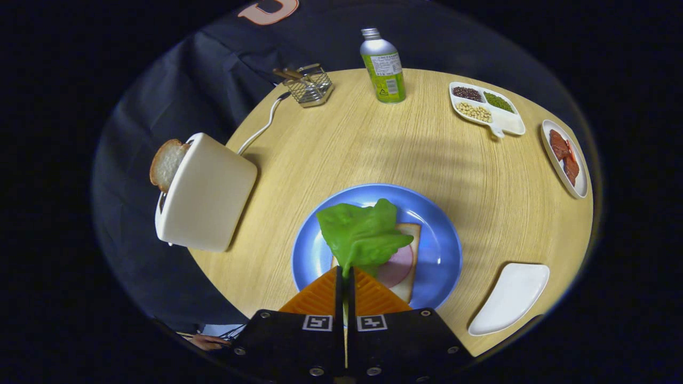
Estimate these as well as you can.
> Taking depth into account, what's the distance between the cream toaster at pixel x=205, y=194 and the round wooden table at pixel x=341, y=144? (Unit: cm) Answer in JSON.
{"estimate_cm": 25.8}
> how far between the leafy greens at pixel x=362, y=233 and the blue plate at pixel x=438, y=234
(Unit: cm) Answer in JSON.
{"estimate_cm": 9.4}
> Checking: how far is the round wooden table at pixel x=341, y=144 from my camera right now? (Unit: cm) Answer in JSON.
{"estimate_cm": 29.8}
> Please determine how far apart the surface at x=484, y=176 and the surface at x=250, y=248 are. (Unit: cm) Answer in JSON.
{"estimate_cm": 41.8}
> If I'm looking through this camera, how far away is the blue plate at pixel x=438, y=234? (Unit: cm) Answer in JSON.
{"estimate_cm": 17.8}
